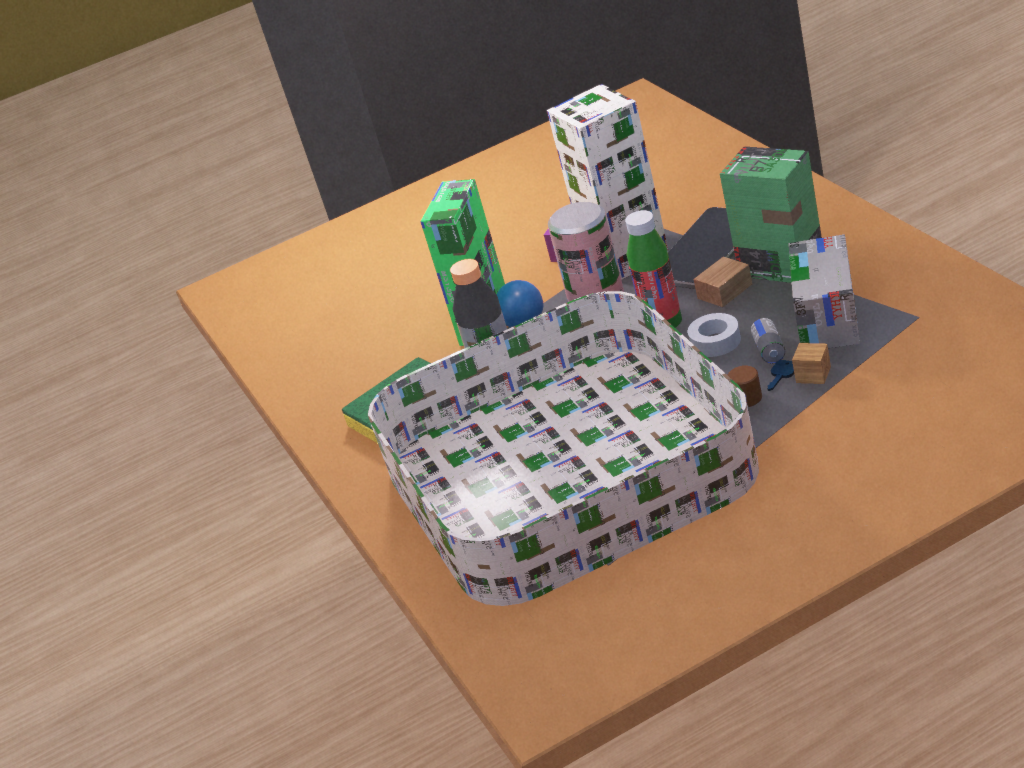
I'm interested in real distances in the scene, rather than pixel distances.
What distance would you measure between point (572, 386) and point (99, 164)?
2855 millimetres

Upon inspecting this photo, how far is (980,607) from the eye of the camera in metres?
2.299

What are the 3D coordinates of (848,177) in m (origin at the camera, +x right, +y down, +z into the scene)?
(0.688, -0.422, 3.338)

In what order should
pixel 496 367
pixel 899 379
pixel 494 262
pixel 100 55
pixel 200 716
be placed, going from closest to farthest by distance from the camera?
pixel 899 379
pixel 496 367
pixel 494 262
pixel 200 716
pixel 100 55

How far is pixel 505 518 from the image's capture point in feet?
5.312

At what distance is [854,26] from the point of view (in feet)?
12.789

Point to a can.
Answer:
(584,250)

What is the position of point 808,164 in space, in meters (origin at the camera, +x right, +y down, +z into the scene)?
(0.326, -0.242, 1.798)

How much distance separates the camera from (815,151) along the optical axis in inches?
123.10

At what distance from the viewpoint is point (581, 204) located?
6.068ft

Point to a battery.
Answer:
[768,340]

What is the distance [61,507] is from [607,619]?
1.835 metres

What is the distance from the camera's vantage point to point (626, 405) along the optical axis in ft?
5.652

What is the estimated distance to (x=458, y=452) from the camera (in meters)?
1.727

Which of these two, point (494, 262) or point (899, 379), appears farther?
point (494, 262)

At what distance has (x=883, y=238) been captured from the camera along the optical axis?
187.0 cm

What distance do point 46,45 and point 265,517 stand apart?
253.3cm

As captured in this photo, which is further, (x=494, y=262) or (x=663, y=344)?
(x=494, y=262)

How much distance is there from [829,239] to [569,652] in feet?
1.928
